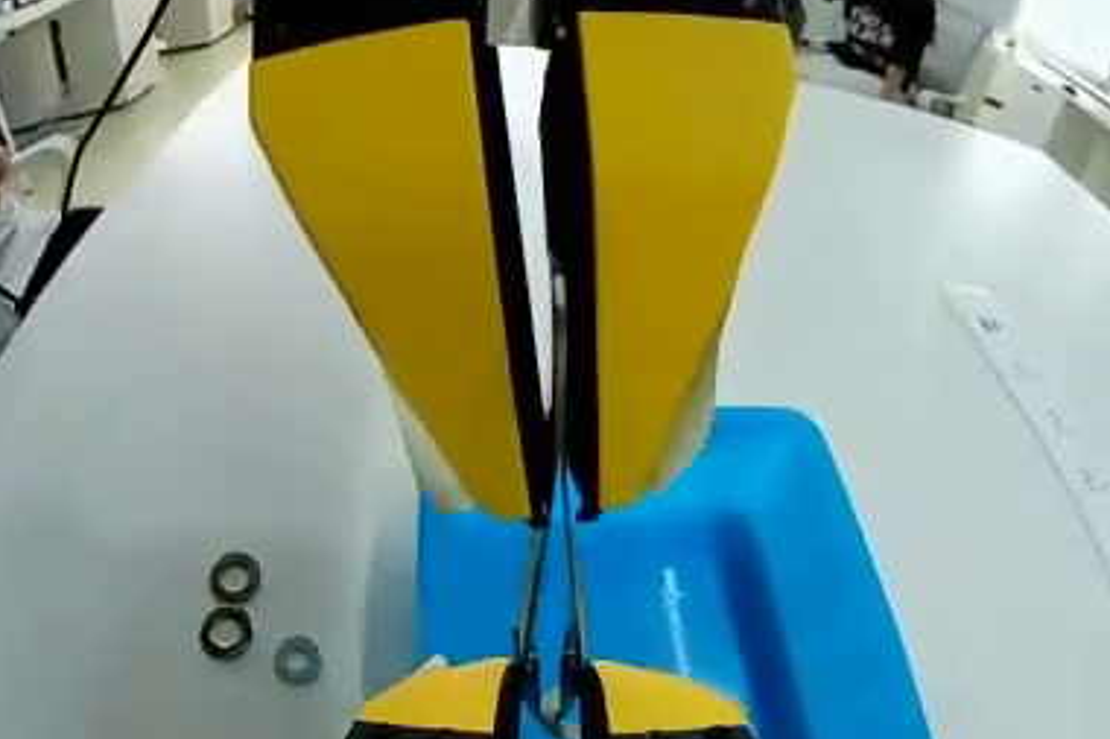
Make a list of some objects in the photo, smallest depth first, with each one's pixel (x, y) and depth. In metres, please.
metal ring: [299, 658]; 0.167 m
metal ring: [226, 632]; 0.168 m
metal ring: [220, 573]; 0.182 m
white cabinet: [1006, 97]; 2.241 m

